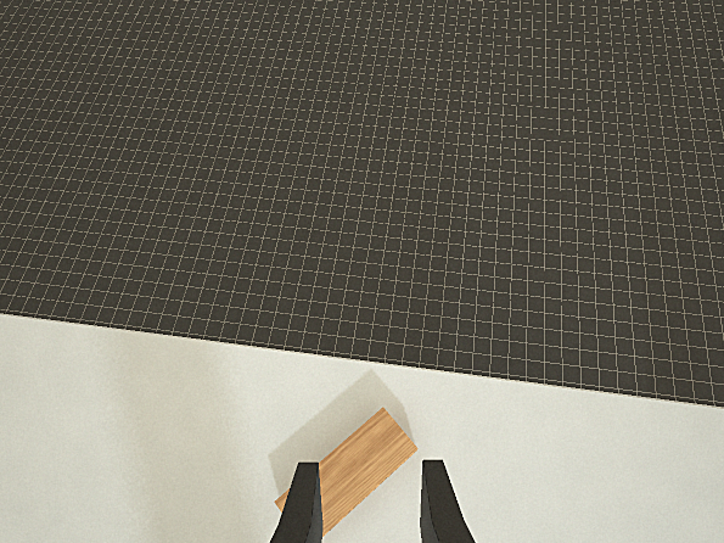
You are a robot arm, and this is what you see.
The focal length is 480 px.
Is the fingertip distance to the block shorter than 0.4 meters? yes
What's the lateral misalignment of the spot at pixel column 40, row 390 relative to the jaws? 0.294 meters left
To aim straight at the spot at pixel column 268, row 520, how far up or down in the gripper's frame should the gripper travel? 0.229 meters down
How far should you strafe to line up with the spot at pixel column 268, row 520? 0.080 meters left
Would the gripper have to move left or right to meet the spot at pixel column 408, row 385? right
